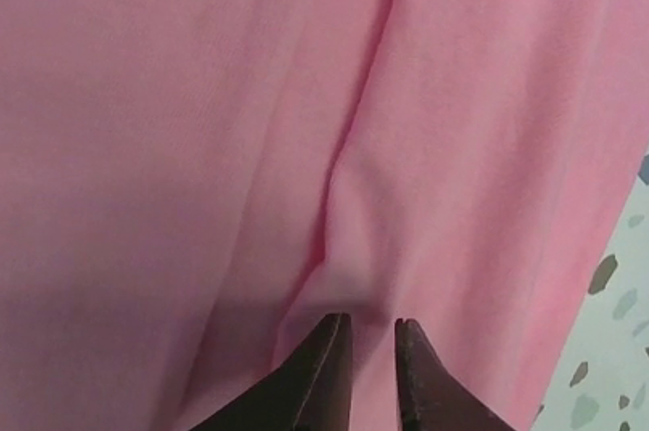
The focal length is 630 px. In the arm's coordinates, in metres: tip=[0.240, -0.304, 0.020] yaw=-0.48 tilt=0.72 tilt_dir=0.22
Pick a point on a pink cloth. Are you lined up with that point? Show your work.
Pink cloth: pixel (223, 90)
Spot straight below the gripper: (351, 311)
Offset right in the picture ≈ -0.028 m
Offset up in the picture ≈ 0.058 m
Picture right, in the arm's axes = (cos(yaw), sin(yaw)) = (cos(-0.48), sin(-0.48)) = (0.887, -0.462)
Picture up, in the arm's axes = (-sin(yaw), cos(yaw)) = (0.462, 0.887)
Move = offset right · picture right + offset up · picture up = -0.028 · (0.887, -0.462) + 0.058 · (0.462, 0.887) = (0.002, 0.064) m
Goal = tip + move = (0.240, -0.304) + (0.002, 0.064) = (0.242, -0.240) m
Distance to move = √(0.002² + 0.064²) = 0.064 m
Lined up (within 0.02 m)? 0.064 ≥ 0.02, so no
